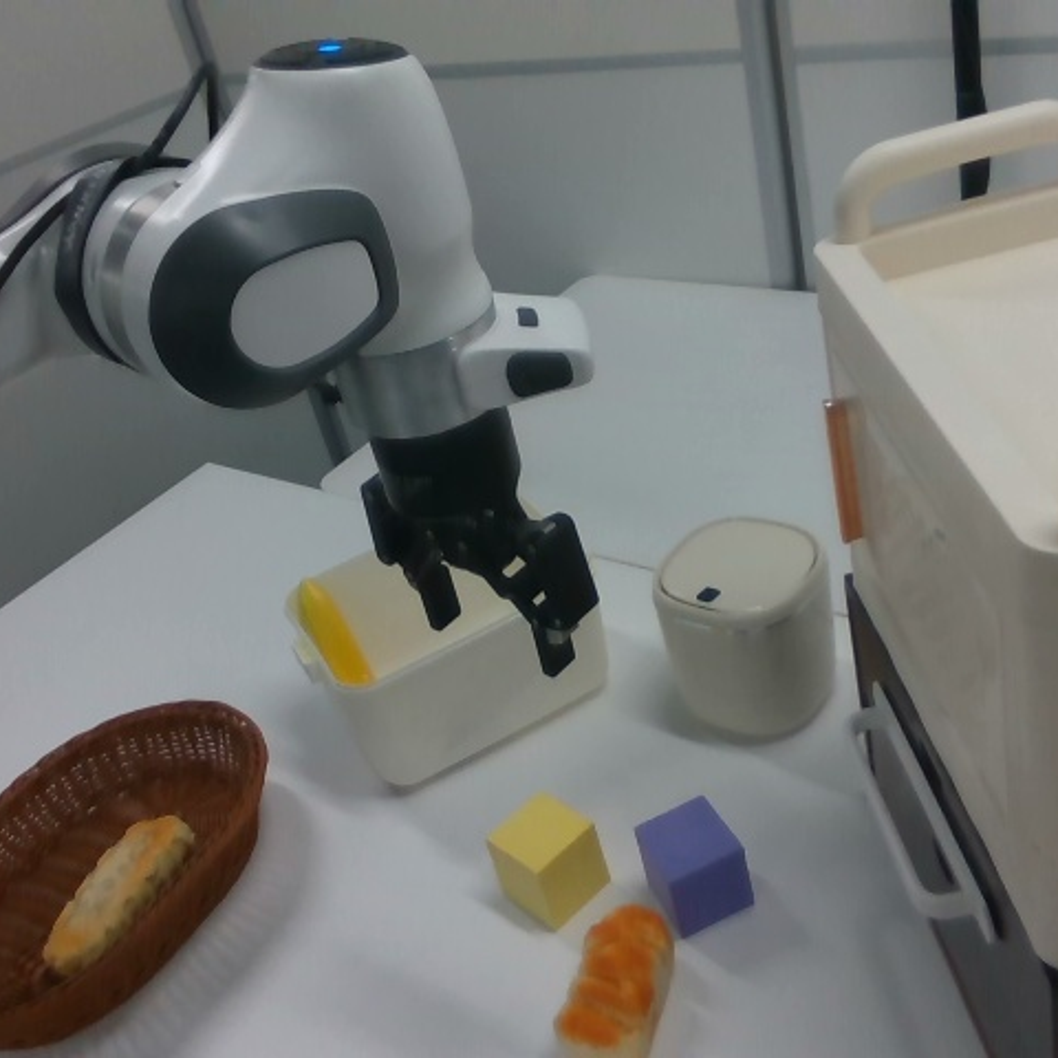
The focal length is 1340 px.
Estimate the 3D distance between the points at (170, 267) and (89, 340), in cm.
10.9
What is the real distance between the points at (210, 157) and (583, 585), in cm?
28.7
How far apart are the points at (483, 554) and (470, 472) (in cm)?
5.7
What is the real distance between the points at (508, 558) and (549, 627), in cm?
4.5
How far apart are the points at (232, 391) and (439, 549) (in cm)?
20.9
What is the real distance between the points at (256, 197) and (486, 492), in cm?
20.0
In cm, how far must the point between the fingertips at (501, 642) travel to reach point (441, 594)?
4.8
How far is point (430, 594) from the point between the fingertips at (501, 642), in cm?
5.1
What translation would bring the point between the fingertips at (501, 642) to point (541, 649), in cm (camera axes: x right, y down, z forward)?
2.3, 0.0, -4.6
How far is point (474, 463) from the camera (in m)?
0.678
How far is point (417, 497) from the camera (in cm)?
68.6
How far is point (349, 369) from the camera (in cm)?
64.5
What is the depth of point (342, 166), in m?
0.572
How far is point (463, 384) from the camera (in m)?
0.645
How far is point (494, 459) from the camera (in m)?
0.685
